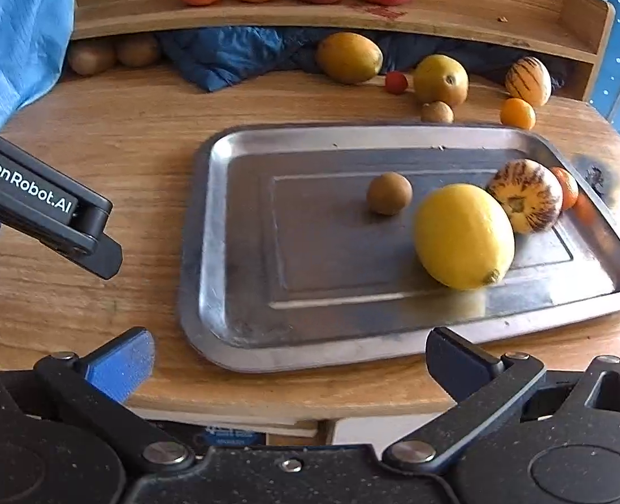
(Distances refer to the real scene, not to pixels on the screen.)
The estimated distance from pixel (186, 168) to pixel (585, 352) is 30.6 centimetres.
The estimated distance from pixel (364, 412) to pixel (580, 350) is 13.7 centimetres.
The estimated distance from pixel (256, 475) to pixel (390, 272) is 20.5 centimetres.
